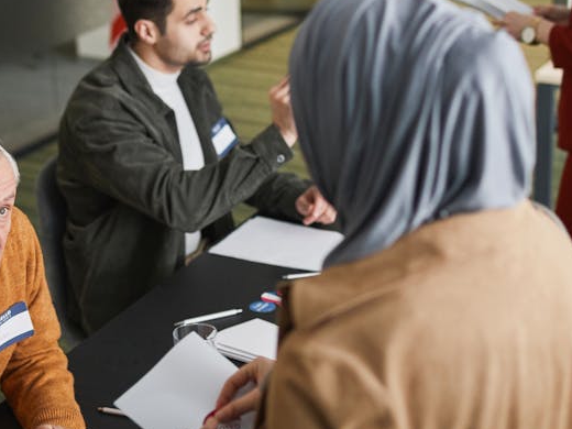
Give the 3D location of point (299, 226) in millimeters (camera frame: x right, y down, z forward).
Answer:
(34, 28, 2811)

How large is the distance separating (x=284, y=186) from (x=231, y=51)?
13.8 ft

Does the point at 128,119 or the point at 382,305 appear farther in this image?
the point at 128,119

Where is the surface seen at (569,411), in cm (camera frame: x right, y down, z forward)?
(28, 19, 113)

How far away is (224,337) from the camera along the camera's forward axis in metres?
2.23

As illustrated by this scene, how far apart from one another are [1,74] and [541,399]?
4521mm

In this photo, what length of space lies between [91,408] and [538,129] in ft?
8.19

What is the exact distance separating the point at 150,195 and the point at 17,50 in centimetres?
291

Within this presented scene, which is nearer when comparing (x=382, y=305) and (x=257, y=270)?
(x=382, y=305)

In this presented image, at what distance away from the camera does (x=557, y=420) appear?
112 cm

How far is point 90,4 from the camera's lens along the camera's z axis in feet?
18.4

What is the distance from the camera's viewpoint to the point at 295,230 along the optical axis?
9.11 ft

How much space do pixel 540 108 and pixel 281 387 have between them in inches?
125

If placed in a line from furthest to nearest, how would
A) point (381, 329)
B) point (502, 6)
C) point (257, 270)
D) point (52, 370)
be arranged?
1. point (502, 6)
2. point (257, 270)
3. point (52, 370)
4. point (381, 329)

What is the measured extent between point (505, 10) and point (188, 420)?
6.41 feet

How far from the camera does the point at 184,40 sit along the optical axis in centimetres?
280

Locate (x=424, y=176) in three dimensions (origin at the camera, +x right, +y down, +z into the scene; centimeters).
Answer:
(13, -3, 105)

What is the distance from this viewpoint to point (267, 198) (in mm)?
2846

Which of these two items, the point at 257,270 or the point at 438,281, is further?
the point at 257,270

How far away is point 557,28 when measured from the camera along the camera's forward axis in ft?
9.42

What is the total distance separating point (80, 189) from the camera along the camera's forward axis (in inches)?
108

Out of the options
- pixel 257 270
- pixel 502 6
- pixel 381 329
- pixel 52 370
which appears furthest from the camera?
pixel 502 6

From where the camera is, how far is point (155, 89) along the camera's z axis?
113 inches
